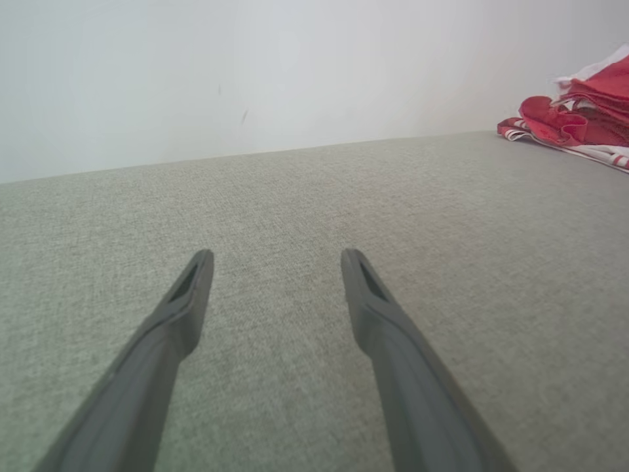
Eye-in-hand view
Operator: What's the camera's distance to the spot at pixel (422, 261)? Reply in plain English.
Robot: 0.158 m from the camera.
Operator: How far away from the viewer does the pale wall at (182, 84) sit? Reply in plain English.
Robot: It's about 0.400 m away.
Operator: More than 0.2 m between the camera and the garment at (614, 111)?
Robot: yes
